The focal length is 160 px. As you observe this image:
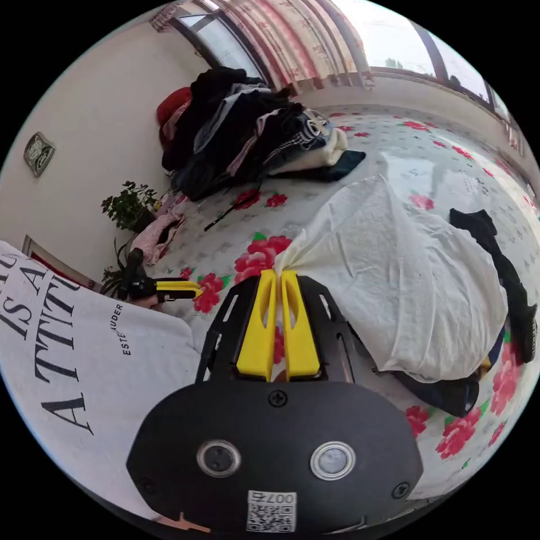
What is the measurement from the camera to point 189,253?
73.5cm

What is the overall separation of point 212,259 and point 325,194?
1.684 ft

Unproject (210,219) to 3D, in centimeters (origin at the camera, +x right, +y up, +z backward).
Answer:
(-32.2, 27.6, -81.2)

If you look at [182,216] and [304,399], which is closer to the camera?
[304,399]

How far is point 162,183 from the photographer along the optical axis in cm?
152.6

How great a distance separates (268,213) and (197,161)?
556 mm

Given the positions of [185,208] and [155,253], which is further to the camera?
[185,208]

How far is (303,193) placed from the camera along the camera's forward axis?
608mm

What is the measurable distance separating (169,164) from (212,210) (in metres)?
0.432

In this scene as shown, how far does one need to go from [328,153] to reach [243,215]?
44.9 cm

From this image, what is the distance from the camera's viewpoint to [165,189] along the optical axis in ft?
5.136

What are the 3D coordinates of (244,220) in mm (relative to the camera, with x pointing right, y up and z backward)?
(-112, 213, -673)

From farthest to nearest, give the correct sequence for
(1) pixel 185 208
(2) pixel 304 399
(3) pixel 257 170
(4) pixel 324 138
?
(1) pixel 185 208 > (3) pixel 257 170 > (4) pixel 324 138 > (2) pixel 304 399

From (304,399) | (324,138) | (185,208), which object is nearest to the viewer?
(304,399)

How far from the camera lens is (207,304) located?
0.532 meters

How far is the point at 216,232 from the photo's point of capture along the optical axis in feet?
2.359

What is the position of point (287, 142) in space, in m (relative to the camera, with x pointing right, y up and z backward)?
(0.068, 0.495, -0.509)

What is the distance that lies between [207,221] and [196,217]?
6.06 inches

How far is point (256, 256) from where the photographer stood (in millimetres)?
541

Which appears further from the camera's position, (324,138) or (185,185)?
(185,185)

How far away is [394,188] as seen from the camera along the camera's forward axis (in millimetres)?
441

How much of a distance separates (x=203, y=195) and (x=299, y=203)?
0.756 metres

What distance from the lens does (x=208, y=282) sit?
583mm
